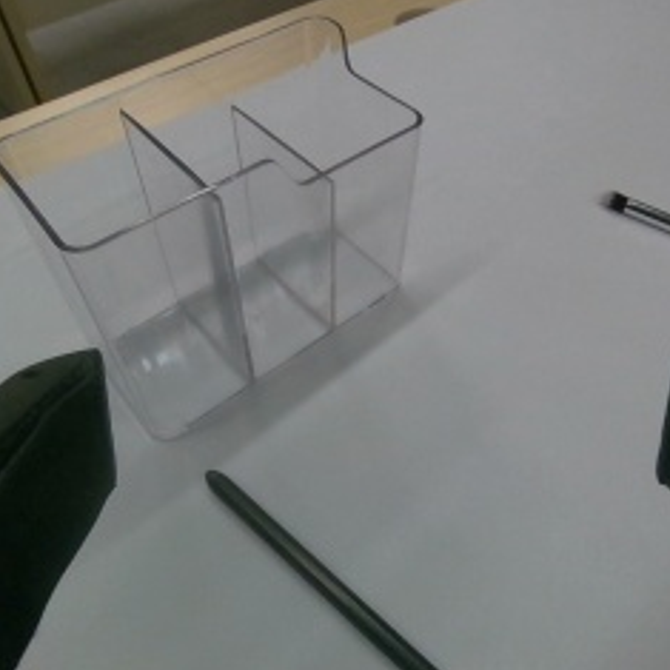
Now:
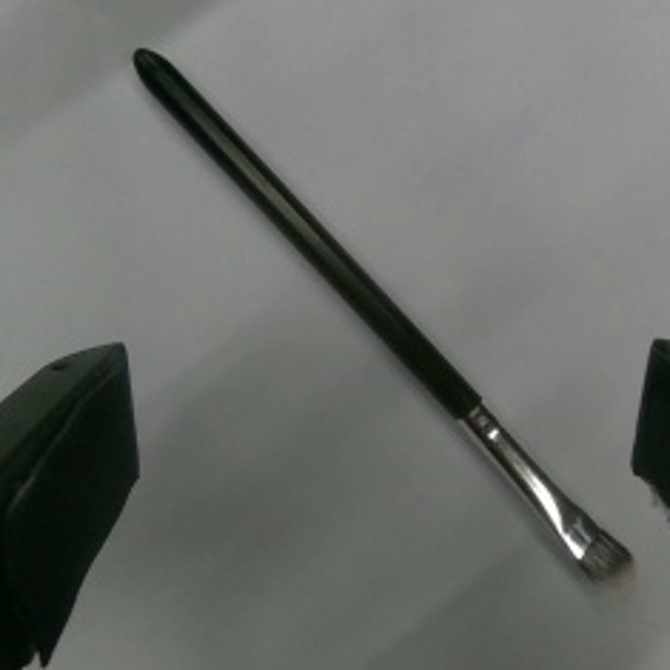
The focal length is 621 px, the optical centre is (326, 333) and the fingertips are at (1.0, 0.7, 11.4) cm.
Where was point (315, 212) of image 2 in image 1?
[343, 577]
